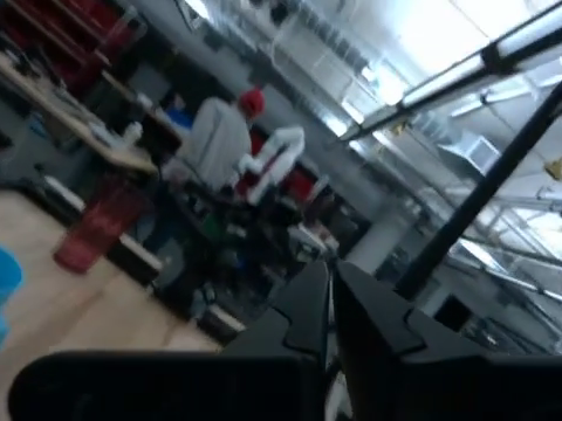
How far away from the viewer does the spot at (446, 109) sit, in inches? 149.0 inches
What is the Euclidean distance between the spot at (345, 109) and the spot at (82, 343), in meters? 4.356 meters
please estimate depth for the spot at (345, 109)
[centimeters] 449.2 centimeters
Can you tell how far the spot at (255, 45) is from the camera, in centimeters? 456.1 centimeters
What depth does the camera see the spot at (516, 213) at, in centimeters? 429.4 centimeters
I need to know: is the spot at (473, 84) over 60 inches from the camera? yes
